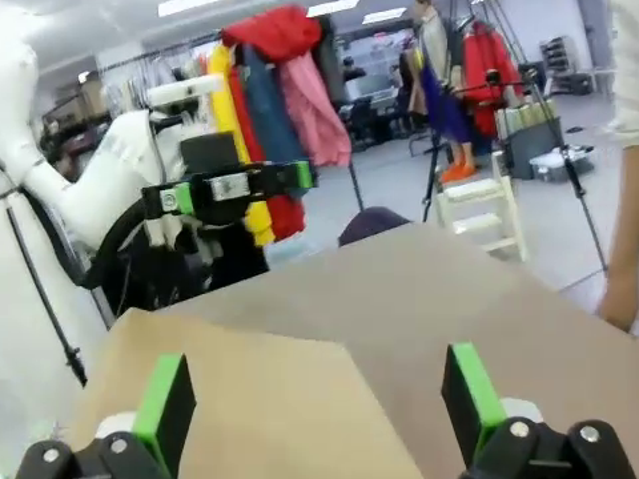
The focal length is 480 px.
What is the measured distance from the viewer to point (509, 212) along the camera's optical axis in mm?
2434

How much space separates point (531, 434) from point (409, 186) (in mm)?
4140

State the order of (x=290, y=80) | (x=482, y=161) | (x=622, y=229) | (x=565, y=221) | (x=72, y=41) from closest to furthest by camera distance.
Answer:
(x=622, y=229) → (x=290, y=80) → (x=565, y=221) → (x=482, y=161) → (x=72, y=41)

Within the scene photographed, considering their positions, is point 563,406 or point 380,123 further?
point 380,123

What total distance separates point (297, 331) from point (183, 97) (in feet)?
1.09

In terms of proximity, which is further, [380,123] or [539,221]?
[380,123]

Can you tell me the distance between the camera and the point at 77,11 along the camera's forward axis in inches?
145.01

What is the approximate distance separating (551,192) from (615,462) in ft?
11.66

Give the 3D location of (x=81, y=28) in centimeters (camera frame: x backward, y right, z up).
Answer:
(-418.7, -243.8, 214.7)

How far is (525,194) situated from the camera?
3.33 meters

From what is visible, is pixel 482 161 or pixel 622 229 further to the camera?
pixel 482 161

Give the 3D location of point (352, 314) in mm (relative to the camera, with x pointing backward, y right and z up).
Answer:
(-629, 43, -99)

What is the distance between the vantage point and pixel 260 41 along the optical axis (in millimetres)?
1726

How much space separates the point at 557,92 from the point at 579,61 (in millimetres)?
499

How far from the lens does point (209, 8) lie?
5.22m

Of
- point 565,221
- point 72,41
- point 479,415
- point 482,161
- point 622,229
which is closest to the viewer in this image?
point 479,415

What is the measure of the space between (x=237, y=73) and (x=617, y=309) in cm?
153.1

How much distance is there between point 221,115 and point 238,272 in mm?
597

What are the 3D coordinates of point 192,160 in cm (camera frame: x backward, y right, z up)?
(-44.3, -12.1, 7.5)

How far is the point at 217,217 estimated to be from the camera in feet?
1.46

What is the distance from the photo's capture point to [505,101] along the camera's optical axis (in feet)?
11.77

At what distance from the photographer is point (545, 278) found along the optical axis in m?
2.21

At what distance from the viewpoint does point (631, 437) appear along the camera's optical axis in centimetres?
29.4
